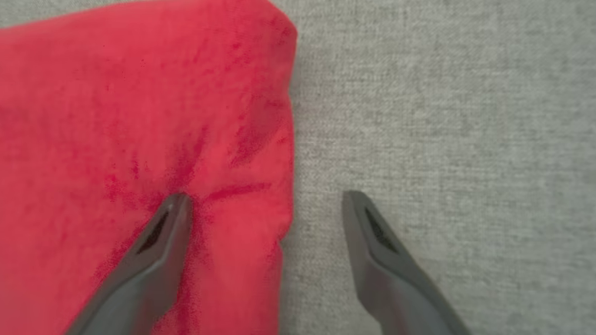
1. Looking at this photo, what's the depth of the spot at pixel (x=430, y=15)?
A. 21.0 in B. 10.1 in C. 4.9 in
C. 4.9 in
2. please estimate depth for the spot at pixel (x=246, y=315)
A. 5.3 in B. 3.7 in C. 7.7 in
B. 3.7 in
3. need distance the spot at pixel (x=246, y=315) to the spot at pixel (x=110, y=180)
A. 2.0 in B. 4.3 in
A. 2.0 in
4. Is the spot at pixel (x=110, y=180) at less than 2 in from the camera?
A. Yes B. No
B. No
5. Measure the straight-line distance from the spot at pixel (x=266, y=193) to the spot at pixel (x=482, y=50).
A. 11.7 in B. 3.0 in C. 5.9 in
B. 3.0 in
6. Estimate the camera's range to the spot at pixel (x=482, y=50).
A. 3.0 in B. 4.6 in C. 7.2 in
B. 4.6 in
